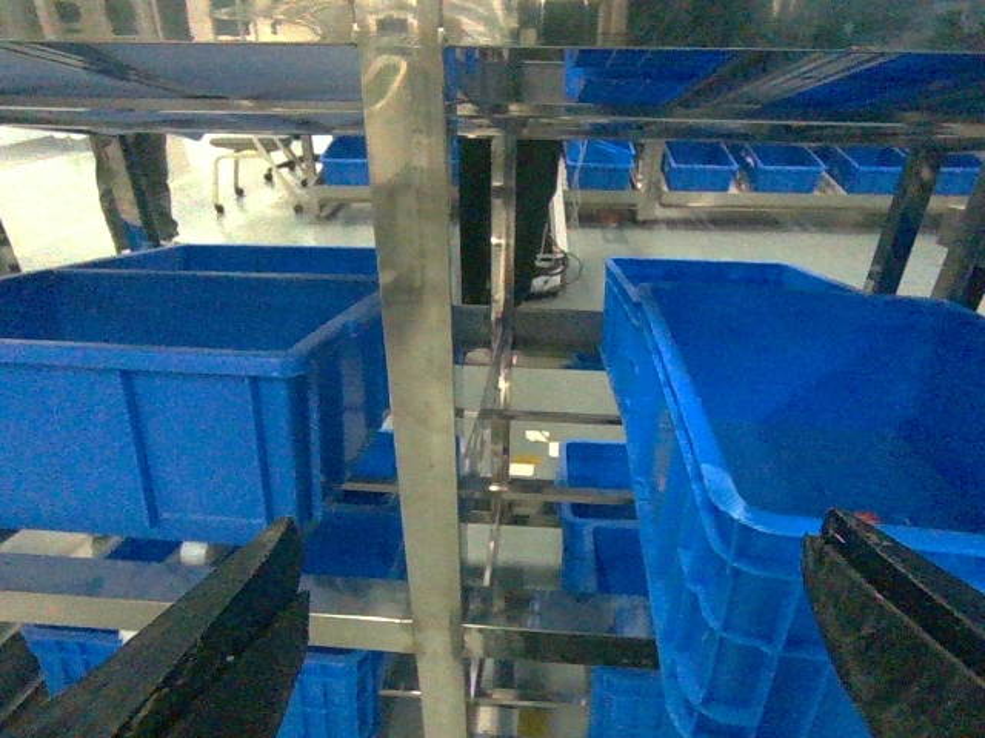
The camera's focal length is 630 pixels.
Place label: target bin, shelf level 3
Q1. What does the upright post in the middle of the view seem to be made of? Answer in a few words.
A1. Shiny metal, possibly steel.

Q2. does the blue box at pixel [693, 446] fall within 8 inches of gripper tips
True or false?
A2. false

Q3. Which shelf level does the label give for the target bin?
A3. The label gives shelf level 3.

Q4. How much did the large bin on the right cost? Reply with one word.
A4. Unknown

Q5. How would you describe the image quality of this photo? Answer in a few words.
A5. Grainy, with a bright background.

